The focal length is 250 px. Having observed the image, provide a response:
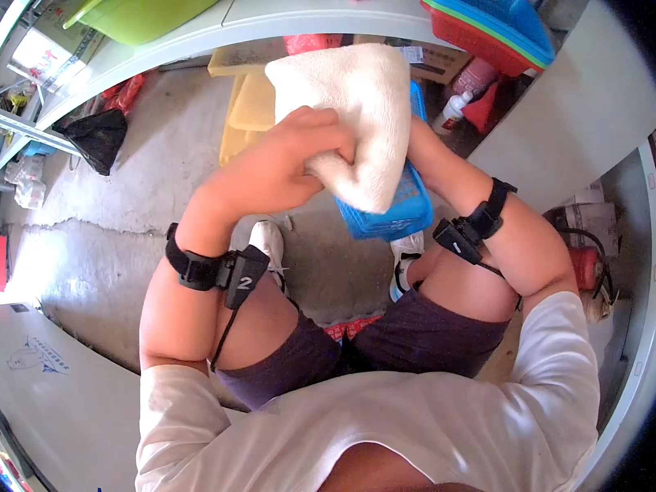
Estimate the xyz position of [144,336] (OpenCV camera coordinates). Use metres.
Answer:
(-0.216, 0.112, 0.228)

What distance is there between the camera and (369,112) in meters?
0.21

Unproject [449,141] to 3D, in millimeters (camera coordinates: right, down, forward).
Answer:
(446, -367, 773)

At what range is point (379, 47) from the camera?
19.4cm

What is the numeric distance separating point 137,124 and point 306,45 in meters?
0.85

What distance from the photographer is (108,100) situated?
2.297ft

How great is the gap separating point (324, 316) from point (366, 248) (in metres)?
0.26

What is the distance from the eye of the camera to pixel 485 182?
0.23 m

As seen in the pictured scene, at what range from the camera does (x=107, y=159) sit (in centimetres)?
77.2

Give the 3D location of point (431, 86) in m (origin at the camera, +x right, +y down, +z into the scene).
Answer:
(0.422, -0.615, 0.783)

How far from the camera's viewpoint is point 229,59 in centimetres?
60.1

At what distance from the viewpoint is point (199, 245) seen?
204 mm

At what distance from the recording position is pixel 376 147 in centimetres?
20.6

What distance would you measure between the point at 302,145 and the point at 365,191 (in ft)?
0.21

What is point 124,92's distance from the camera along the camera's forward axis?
0.73 m
